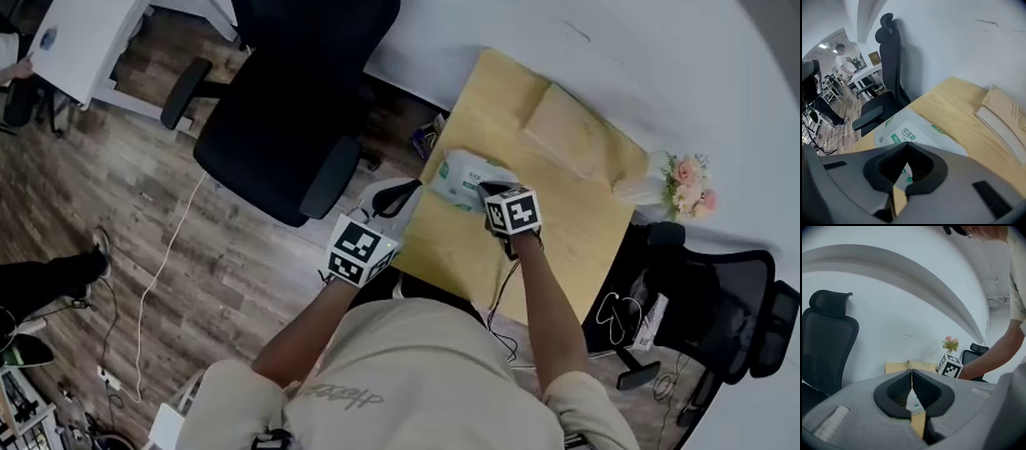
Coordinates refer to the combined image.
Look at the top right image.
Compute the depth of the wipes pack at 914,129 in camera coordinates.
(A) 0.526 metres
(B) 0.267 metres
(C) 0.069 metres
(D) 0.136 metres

D

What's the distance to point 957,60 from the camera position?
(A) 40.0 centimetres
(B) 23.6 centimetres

B

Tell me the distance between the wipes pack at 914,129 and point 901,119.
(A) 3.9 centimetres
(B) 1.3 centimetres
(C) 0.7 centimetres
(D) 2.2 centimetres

A

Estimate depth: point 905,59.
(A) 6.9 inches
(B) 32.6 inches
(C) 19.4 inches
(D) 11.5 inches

C

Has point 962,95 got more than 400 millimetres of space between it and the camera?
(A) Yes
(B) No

B

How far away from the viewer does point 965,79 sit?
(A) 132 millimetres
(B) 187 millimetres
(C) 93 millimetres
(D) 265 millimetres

D

